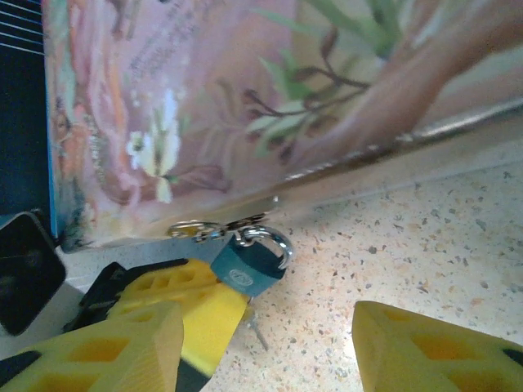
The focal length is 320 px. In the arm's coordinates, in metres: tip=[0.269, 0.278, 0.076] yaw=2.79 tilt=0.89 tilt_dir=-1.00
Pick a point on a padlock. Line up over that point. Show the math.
Padlock: pixel (246, 265)
Where the gripper would land: (373, 280)
Offset right in the image ~ -0.029 m
Offset up in the image ~ 0.010 m
Image right, in the arm's axes = (cos(yaw), sin(yaw)) = (cos(2.79), sin(2.79)) = (-0.939, 0.344)
Image up, in the arm's axes = (-sin(yaw), cos(yaw)) = (-0.344, -0.939)
Move = offset right * image right + offset up * image up = -0.029 * (-0.939, 0.344) + 0.010 * (-0.344, -0.939) = (0.024, -0.019) m
Target = tip + move = (0.269, 0.278) + (0.024, -0.019) = (0.293, 0.259) m
Distance to move = sqrt(0.024**2 + (-0.019)**2) = 0.031 m
Lined up before the move (within 0.02 m)? 0.031 >= 0.02, so no
